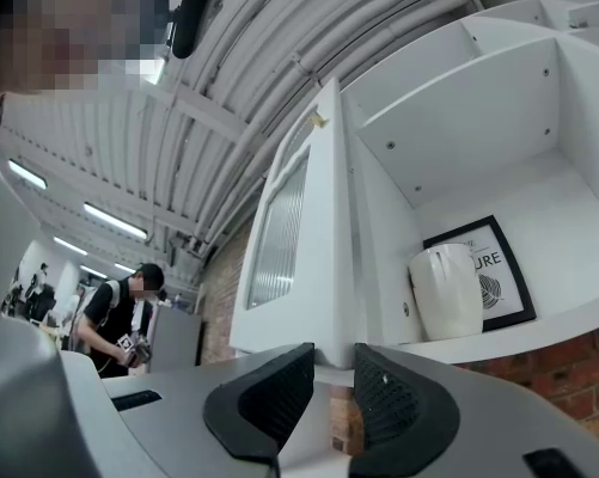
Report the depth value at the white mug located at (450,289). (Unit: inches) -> 4.5 inches
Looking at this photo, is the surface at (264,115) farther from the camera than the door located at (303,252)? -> yes
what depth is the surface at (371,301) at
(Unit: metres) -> 0.124 metres
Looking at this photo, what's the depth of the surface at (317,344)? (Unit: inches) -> 4.2 inches
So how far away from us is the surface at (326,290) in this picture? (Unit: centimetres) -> 11.7 centimetres
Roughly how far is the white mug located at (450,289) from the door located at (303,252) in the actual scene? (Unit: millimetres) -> 131 millimetres
